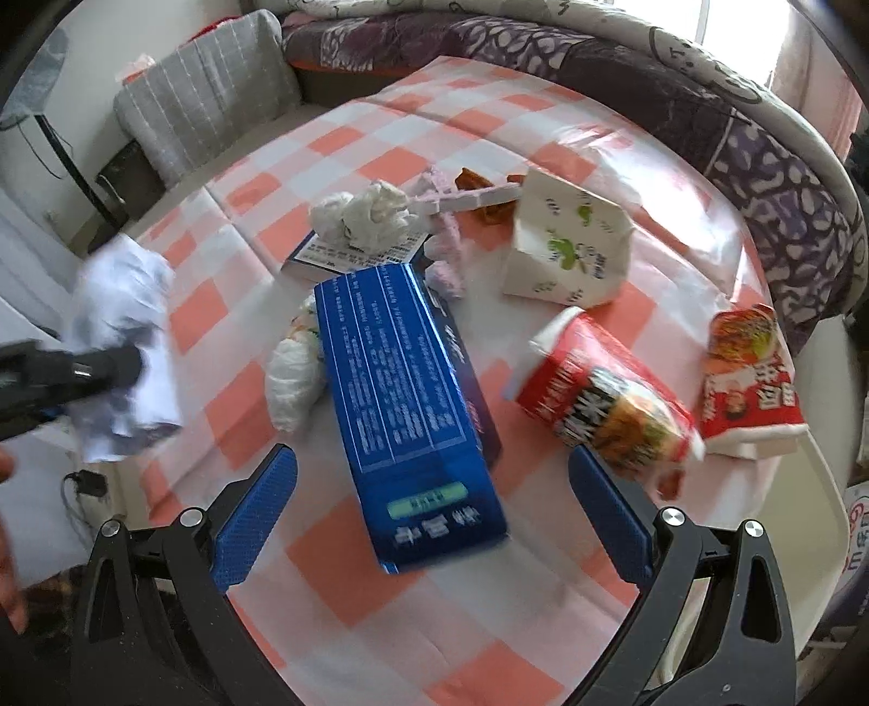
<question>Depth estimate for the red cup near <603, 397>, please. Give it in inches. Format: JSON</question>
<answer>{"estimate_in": 5.2}</answer>
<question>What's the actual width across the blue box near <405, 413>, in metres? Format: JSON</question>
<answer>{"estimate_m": 0.058}</answer>
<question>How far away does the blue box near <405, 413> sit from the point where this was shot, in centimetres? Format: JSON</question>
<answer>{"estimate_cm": 14.4}</answer>
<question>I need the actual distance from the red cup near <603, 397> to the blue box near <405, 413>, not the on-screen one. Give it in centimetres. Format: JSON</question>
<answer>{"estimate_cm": 8.7}</answer>
